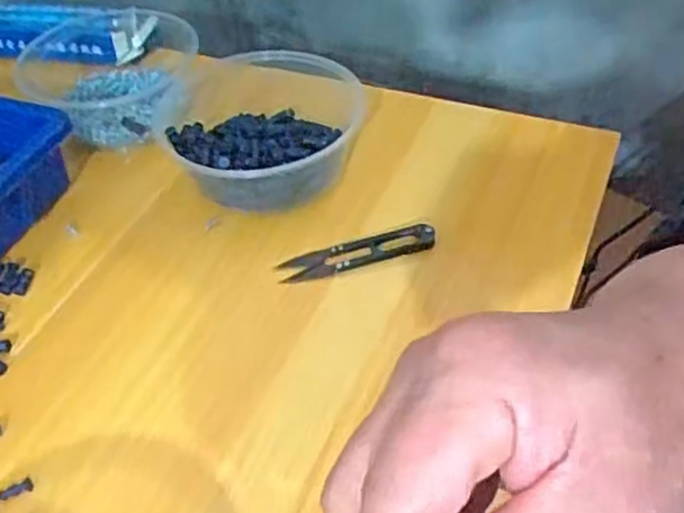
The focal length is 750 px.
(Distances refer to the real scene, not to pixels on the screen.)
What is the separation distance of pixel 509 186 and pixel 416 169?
0.245 ft

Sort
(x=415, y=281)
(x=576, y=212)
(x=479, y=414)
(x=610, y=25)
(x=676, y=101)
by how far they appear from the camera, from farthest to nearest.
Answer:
(x=676, y=101)
(x=610, y=25)
(x=576, y=212)
(x=415, y=281)
(x=479, y=414)

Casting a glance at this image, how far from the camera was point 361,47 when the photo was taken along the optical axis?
100.3 centimetres

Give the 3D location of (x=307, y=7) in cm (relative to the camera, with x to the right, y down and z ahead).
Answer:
(-4.4, -31.9, 95.9)

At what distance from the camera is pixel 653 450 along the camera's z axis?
7.24 inches

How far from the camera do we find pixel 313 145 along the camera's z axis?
20.54 inches

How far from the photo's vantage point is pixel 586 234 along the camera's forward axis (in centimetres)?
61.2

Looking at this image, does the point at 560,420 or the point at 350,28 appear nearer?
the point at 560,420

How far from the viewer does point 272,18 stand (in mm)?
989

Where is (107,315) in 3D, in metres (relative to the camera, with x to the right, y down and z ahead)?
(-0.142, 0.036, 0.453)

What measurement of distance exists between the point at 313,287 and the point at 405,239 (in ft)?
0.221

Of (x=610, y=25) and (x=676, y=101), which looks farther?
(x=676, y=101)

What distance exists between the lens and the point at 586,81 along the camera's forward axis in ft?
3.142

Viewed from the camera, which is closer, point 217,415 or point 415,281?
point 217,415

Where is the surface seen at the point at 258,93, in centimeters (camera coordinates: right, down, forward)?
(-6.9, -13.4, 62.0)

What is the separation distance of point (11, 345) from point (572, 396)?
0.362 meters

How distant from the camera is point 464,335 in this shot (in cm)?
19.0

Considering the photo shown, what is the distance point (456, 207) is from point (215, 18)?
0.559 metres

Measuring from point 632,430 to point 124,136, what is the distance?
17.65 inches

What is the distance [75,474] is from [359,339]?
167mm

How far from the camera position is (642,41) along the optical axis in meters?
0.884

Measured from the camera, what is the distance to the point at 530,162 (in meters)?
0.580

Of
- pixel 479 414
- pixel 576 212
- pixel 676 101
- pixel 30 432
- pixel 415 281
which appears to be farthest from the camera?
pixel 676 101
